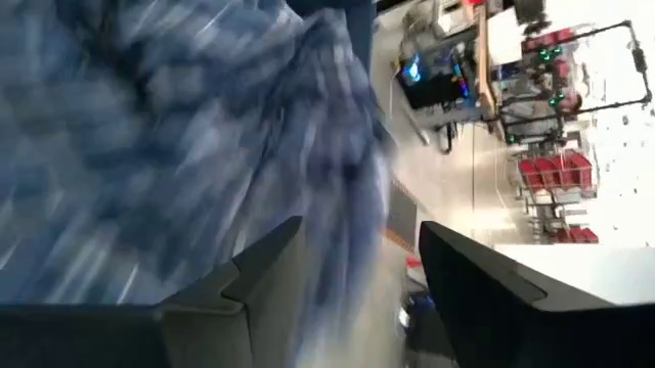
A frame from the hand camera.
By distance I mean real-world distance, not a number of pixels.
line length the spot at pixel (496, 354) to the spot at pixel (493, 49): 131.2 inches
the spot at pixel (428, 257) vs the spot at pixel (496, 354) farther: the spot at pixel (428, 257)
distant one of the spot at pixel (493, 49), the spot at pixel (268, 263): the spot at pixel (493, 49)
